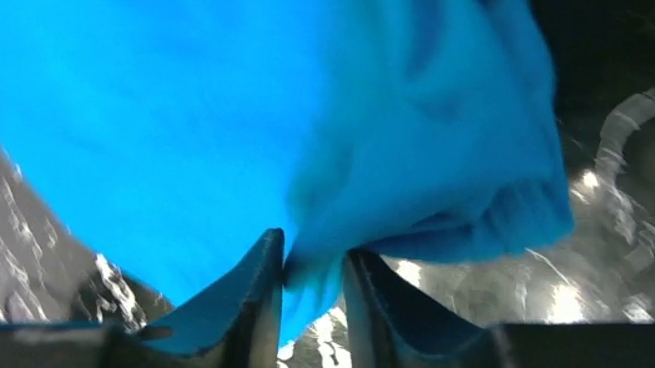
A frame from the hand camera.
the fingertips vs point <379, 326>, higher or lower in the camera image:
higher
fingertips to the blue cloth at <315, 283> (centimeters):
1.4
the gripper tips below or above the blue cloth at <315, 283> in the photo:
above
